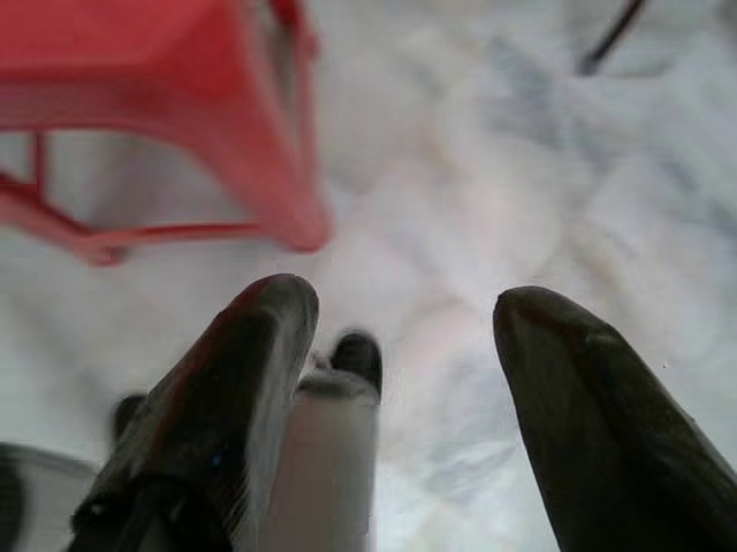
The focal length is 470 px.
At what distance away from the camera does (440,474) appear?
60.5 centimetres

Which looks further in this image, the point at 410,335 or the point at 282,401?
the point at 410,335

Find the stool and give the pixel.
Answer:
(151,115)

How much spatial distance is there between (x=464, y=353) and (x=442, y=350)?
0.03 m

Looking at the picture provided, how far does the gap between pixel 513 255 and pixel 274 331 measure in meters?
0.62

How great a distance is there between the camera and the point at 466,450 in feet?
2.00

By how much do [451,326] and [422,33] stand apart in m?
0.49

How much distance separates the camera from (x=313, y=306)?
10.4cm

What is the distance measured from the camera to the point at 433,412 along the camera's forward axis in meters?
0.61

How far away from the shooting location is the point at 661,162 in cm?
75.5

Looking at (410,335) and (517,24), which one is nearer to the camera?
(410,335)

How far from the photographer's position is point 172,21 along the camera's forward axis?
21.5cm

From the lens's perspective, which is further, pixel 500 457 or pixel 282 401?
pixel 500 457

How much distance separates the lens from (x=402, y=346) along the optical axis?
62.5cm

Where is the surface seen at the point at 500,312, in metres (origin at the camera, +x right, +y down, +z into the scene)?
(0.029, 0.008, 0.101)

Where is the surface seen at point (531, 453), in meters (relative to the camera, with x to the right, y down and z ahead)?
(0.030, 0.033, 0.083)

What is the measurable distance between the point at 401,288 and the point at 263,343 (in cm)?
57.1

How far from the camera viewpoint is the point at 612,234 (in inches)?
27.20
